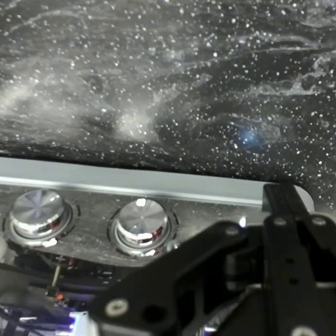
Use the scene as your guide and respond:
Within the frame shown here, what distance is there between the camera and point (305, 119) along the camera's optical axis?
0.199m

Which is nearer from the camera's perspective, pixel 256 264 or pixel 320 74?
pixel 256 264

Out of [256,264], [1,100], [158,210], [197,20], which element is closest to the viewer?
[256,264]

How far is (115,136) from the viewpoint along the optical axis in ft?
0.749

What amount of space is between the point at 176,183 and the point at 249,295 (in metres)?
0.129

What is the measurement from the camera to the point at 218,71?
18.8 centimetres

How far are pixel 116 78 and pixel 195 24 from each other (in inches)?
2.16

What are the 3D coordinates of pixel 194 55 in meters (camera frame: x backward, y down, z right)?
(-0.184, -0.060, 0.014)

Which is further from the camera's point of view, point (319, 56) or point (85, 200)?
point (85, 200)

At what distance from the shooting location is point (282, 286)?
0.271 feet

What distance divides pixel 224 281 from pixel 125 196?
4.02 inches

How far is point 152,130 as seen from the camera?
0.726 ft

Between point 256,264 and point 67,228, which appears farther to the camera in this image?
point 67,228

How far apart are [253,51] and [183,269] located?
5.00 inches

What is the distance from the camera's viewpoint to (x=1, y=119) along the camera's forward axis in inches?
9.16

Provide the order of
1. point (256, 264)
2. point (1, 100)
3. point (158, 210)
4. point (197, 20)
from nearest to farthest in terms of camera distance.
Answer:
point (256, 264), point (197, 20), point (158, 210), point (1, 100)

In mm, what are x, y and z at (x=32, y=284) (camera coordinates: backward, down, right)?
(-182, 58, -67)

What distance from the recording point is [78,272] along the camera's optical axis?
0.611ft

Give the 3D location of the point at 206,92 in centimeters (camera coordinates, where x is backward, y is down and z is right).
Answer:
(-19.8, -4.4, 2.3)

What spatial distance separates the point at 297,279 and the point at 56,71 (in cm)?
17.4

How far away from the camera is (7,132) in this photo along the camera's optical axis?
9.41 inches

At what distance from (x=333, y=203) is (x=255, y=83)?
0.116 metres

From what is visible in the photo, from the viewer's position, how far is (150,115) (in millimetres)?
214
